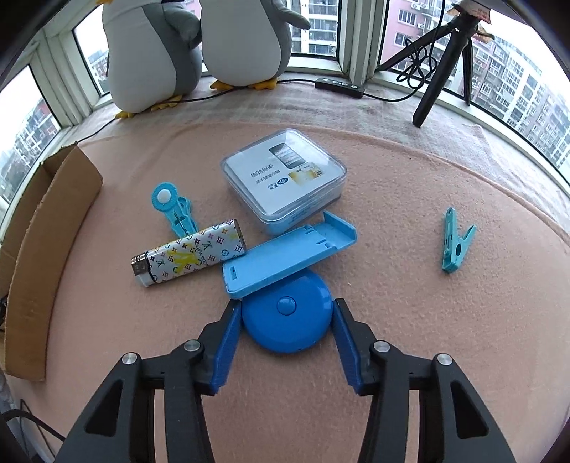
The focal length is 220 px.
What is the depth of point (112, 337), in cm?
11.7
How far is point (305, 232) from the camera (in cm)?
13.5
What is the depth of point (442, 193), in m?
0.162
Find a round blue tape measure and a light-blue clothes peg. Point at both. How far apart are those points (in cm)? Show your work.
Round blue tape measure: pixel (288, 315), depth ≈ 11.1 cm
Light-blue clothes peg: pixel (456, 246), depth ≈ 12.6 cm
Difference in the image plane ≈ 12.9 cm
Depth difference = 12.6 - 11.1 = 1.5 cm
Distance = √(difference in the image plane² + depth difference²) = √(12.9² + 1.5²) = 13.0 cm
